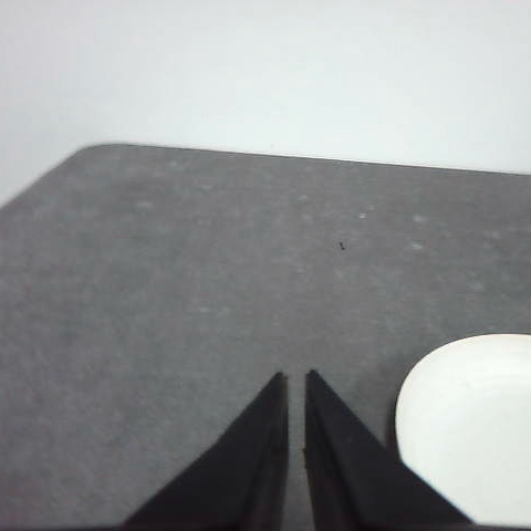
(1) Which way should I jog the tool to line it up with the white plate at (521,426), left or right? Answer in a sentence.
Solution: Relative to the end effector, the white plate at (521,426) falls on the right.
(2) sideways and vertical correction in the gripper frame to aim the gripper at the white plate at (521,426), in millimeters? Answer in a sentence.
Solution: The sideways and vertical offset from the gripper's axis to the white plate at (521,426) is 134 mm to the right and 126 mm down.
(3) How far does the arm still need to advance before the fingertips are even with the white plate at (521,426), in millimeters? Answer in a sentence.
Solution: Depth-wise, along the approach, the white plate at (521,426) lies in front of the fingers by 146 mm.
